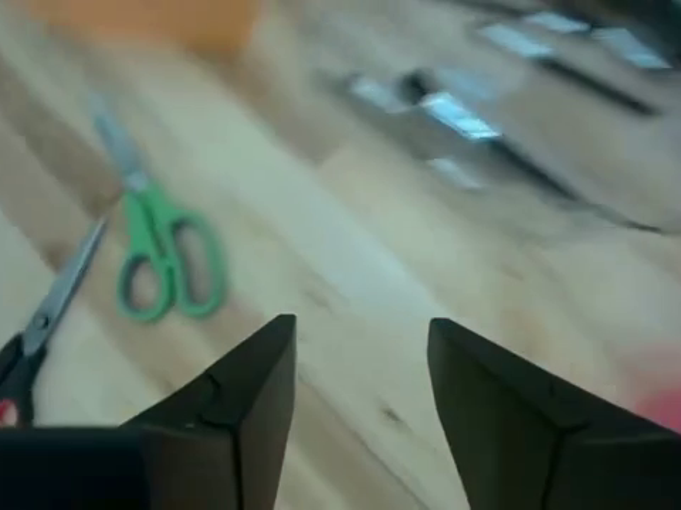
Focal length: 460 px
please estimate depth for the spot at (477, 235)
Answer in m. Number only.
0.303
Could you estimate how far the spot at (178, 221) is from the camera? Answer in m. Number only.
0.316
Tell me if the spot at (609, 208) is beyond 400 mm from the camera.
no
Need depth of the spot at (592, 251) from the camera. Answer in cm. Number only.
29.8
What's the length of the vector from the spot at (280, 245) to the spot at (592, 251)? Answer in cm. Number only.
20.1
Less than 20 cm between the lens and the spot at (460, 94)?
no
